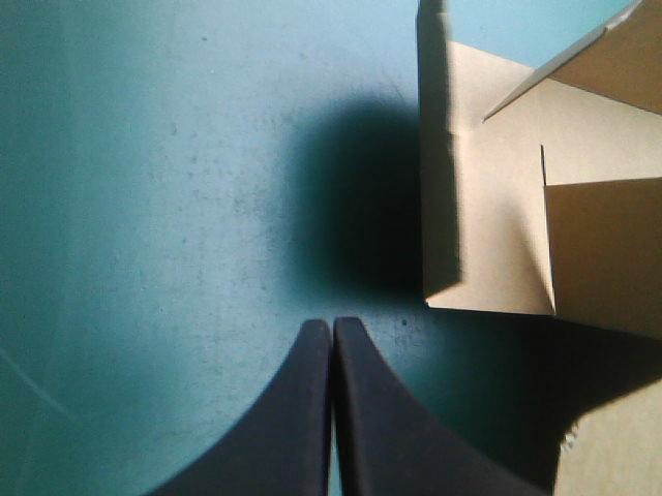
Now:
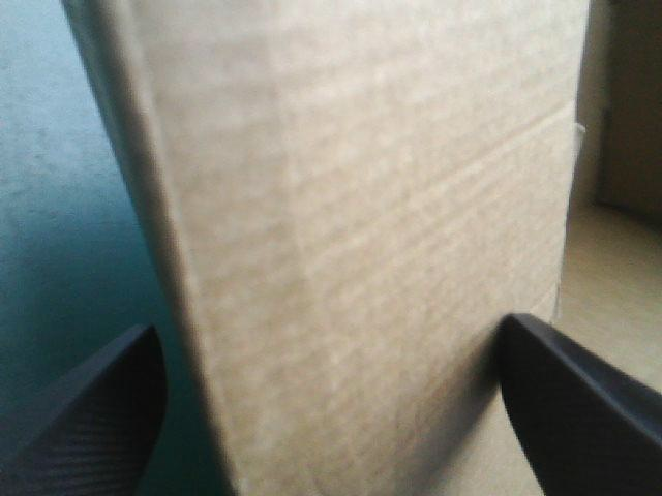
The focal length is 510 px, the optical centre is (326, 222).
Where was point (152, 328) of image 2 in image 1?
on the gripper
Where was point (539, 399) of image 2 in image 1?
on the gripper
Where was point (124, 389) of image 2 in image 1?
on the gripper
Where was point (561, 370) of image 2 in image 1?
on the gripper
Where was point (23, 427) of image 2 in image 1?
on the gripper
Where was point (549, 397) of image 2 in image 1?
on the gripper
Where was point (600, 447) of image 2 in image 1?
on the gripper
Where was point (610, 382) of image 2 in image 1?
on the gripper
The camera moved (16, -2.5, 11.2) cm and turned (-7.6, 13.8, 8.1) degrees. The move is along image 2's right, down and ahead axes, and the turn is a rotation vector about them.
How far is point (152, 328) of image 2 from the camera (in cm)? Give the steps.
Match in image 1: it moves with the camera, so can't triangulate
Depth ≈ 11.3 cm
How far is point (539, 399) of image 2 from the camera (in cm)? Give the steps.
Match in image 1: it moves with the camera, so can't triangulate
Depth ≈ 10.1 cm
